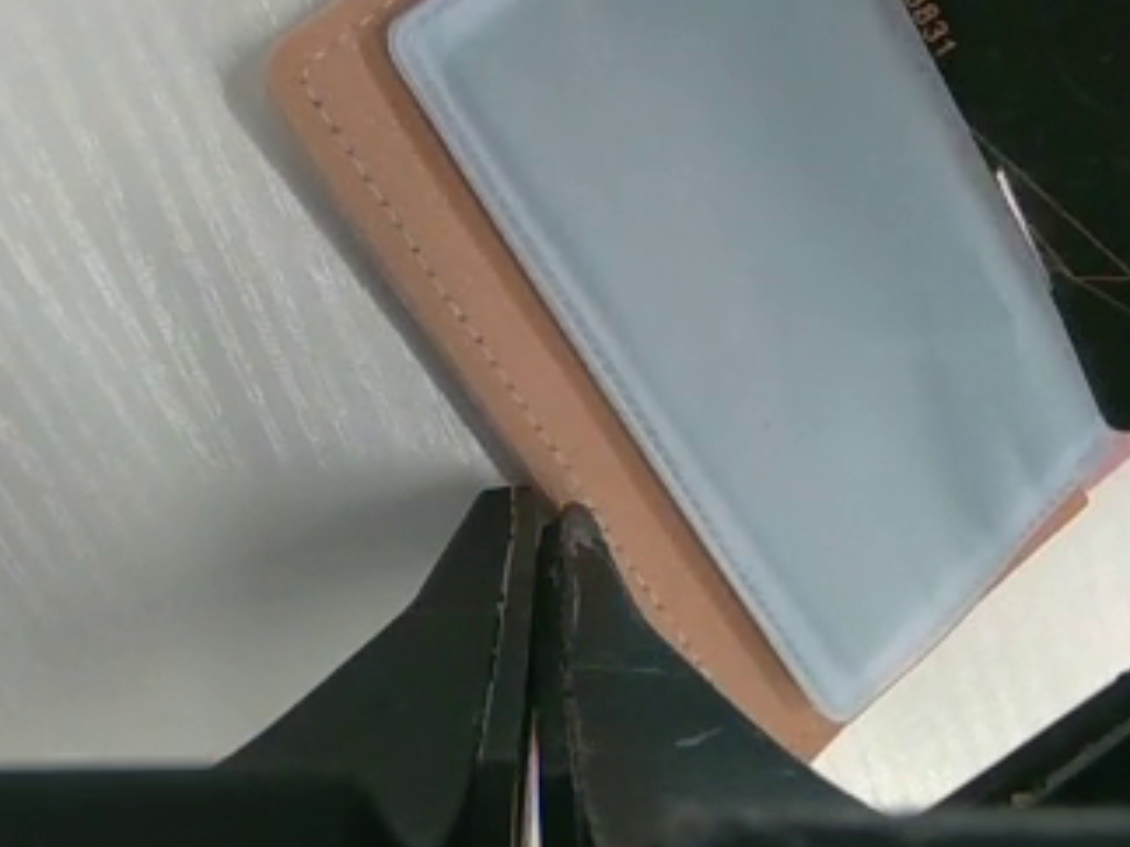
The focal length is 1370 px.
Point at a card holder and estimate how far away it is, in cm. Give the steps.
Location: (680, 82)
Opposite edges: (596, 374), (968, 137)
Span in the image = √((968 − 596)² + (374 − 137)²) = 441 px
Actual span ≈ 5.1 cm
Distance = focal length × actual span / span in the image = 1370 × 5.1 / 441 = 15.8 cm
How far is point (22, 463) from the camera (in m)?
0.134
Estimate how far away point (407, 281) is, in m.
0.142
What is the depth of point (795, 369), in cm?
15.3
